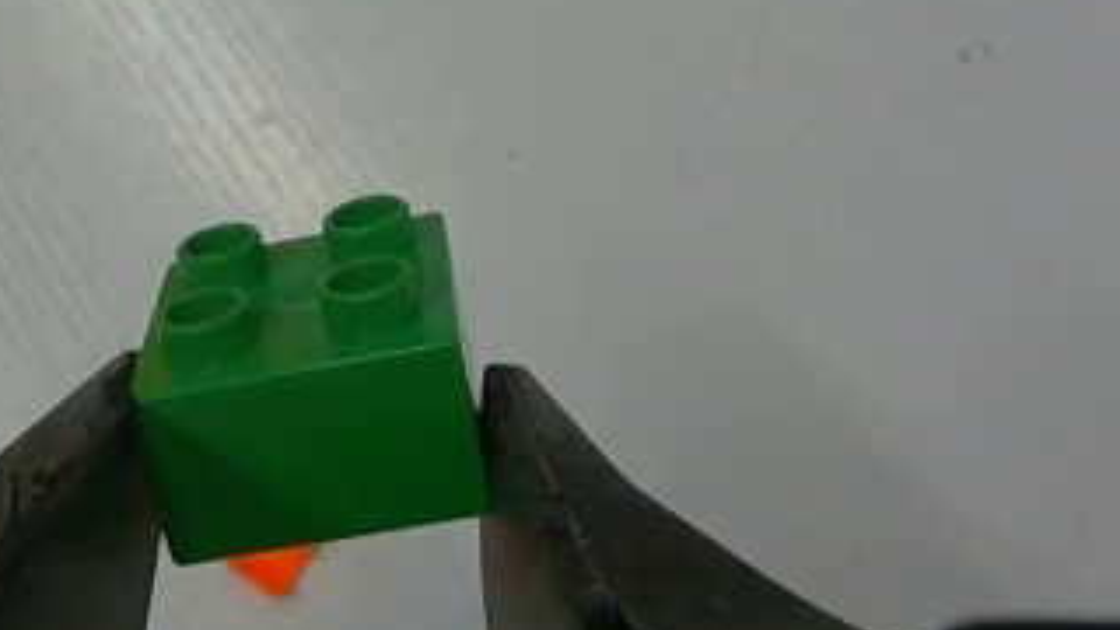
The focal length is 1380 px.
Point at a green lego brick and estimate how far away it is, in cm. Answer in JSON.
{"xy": [306, 379], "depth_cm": 12.5}
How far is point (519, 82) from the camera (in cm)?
33.6
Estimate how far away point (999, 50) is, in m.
0.336
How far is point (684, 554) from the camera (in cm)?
9.1
